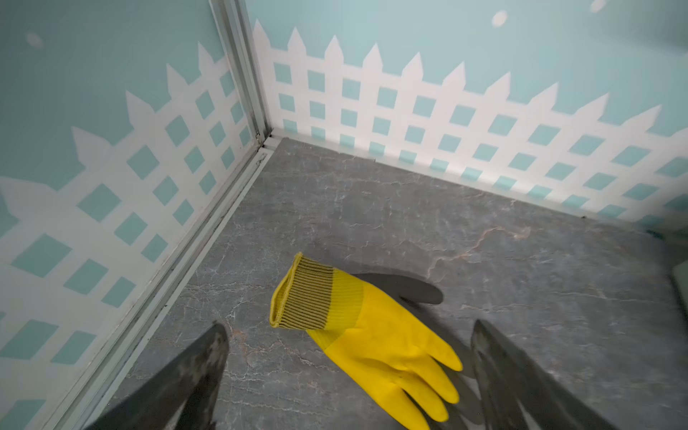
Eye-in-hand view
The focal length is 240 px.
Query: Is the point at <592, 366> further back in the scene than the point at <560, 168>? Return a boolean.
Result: False
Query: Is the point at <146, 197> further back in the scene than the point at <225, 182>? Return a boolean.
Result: False
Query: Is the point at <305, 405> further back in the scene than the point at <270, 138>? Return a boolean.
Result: False
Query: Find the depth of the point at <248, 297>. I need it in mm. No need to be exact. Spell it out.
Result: Two hundred eighty-eight millimetres.
